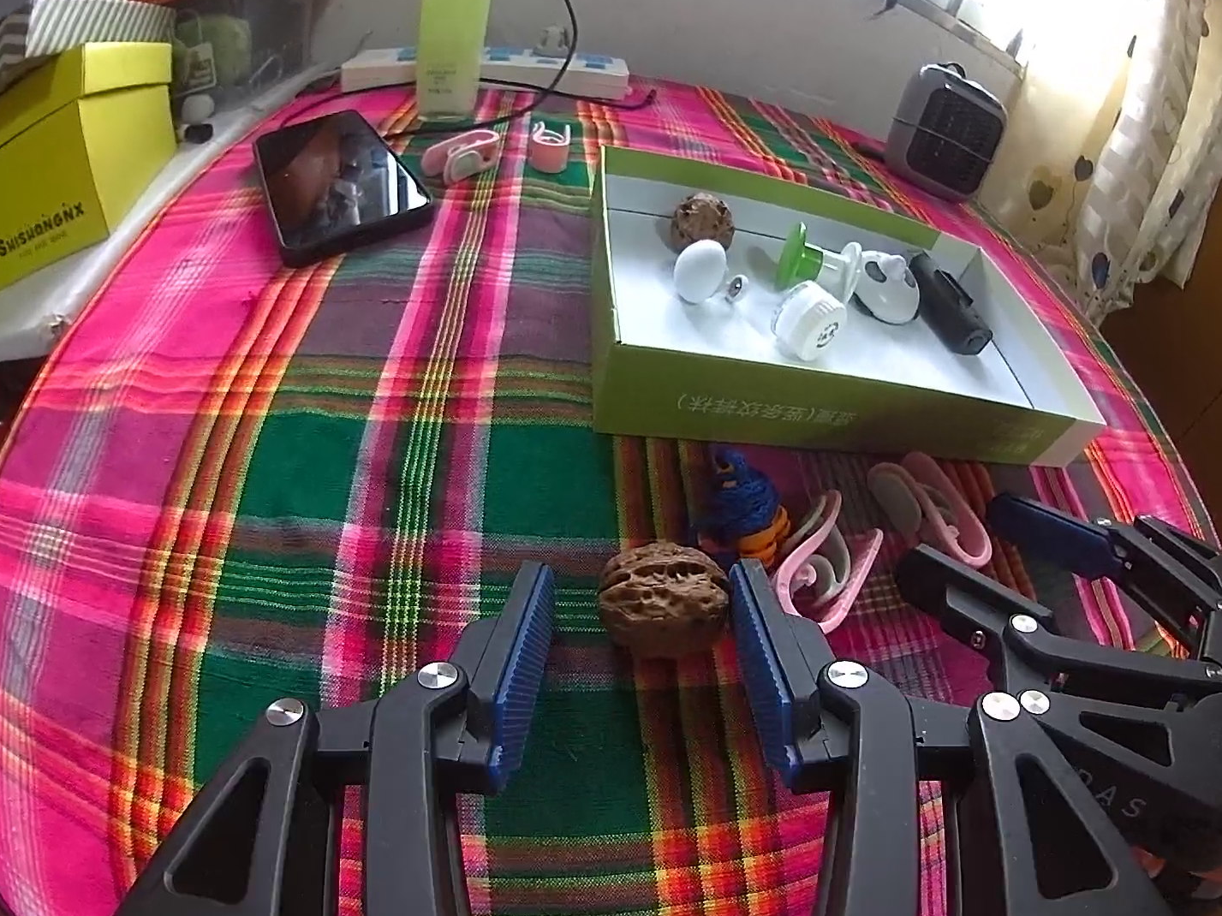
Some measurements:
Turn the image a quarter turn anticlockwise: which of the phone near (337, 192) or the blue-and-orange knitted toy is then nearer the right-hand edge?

the blue-and-orange knitted toy

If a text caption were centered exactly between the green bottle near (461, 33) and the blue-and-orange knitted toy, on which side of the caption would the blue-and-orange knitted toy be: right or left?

right

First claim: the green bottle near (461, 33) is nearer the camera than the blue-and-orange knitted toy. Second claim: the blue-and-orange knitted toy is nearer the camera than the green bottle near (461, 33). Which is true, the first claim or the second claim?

the second claim

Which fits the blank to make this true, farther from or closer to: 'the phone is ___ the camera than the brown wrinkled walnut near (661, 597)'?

farther from

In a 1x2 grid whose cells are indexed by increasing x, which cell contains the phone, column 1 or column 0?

column 0

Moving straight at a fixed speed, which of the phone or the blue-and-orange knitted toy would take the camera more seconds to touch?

the phone

